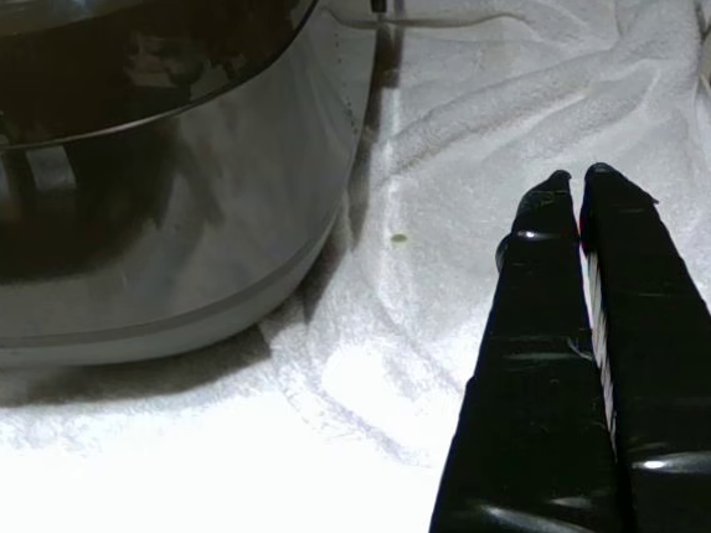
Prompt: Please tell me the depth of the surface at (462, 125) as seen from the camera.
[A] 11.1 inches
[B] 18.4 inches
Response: [B]

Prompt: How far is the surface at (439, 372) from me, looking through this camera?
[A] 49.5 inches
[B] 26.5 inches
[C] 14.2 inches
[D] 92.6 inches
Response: [C]

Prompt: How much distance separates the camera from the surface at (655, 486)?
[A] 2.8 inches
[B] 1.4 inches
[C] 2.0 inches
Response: [A]

